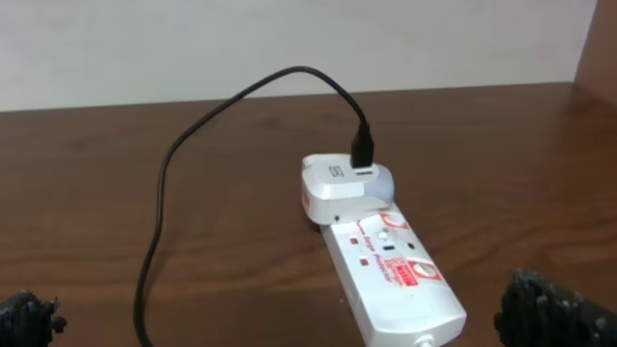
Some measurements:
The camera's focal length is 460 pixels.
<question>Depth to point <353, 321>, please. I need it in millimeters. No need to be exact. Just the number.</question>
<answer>302</answer>
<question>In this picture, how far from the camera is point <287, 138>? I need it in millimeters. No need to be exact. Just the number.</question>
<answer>502</answer>
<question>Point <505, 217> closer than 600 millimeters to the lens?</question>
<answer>Yes.</answer>
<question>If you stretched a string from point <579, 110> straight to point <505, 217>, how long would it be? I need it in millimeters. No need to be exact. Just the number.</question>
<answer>295</answer>
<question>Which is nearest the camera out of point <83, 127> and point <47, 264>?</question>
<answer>point <47, 264></answer>
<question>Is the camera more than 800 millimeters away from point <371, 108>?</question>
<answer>No.</answer>
